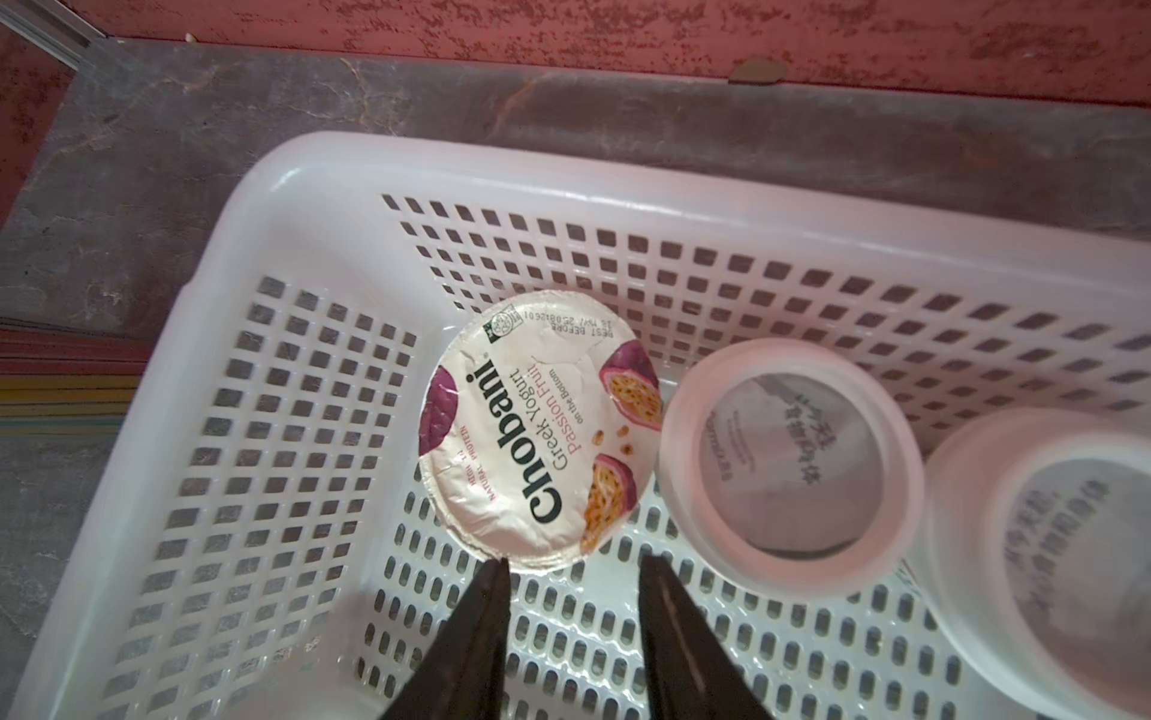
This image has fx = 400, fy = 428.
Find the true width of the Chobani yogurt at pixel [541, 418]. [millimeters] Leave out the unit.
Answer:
92
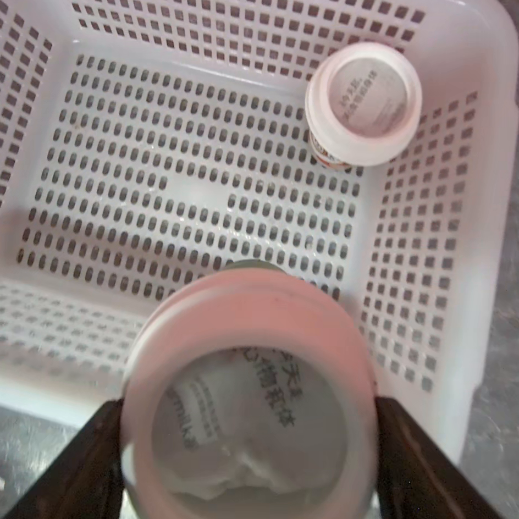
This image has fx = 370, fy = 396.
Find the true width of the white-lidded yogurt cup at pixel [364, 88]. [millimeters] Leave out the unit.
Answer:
69
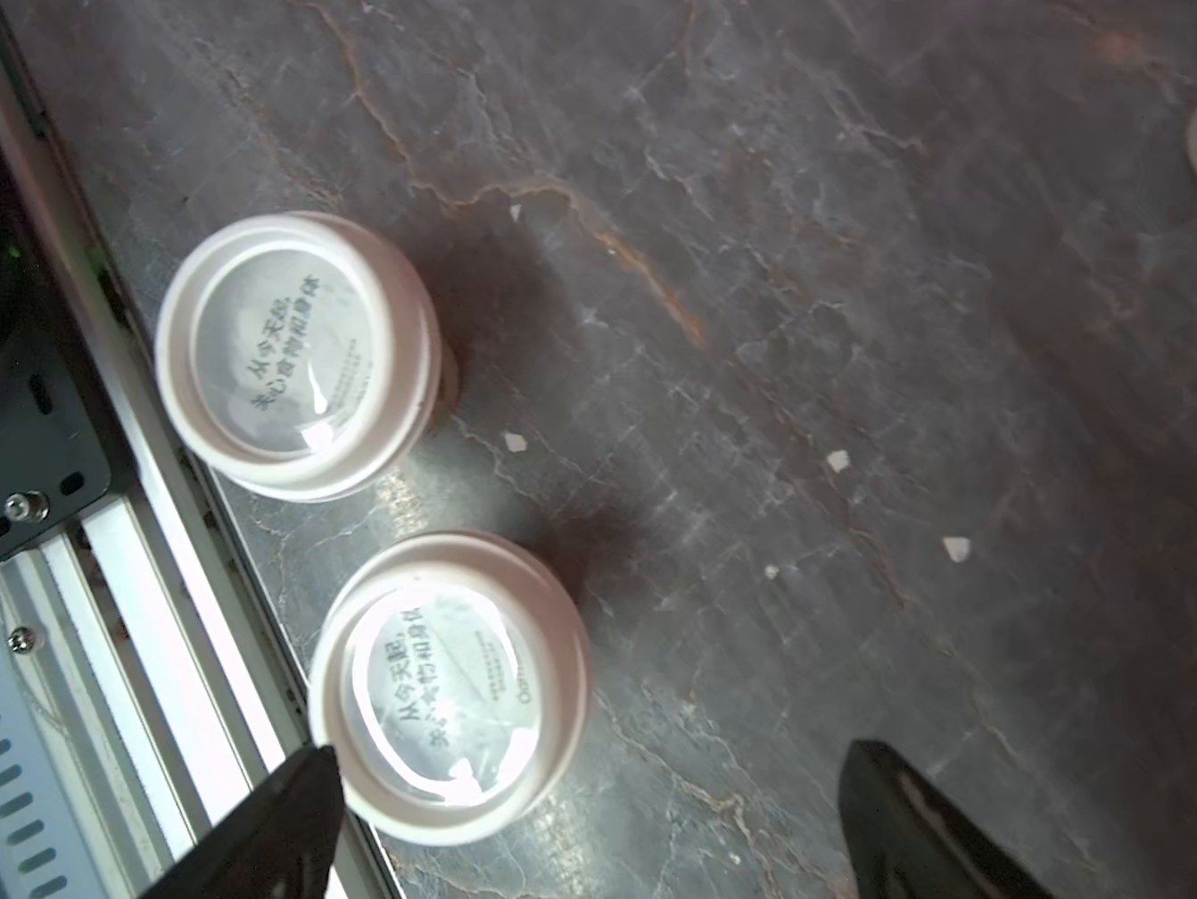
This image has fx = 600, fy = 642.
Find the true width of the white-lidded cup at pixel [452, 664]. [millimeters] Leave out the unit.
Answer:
68
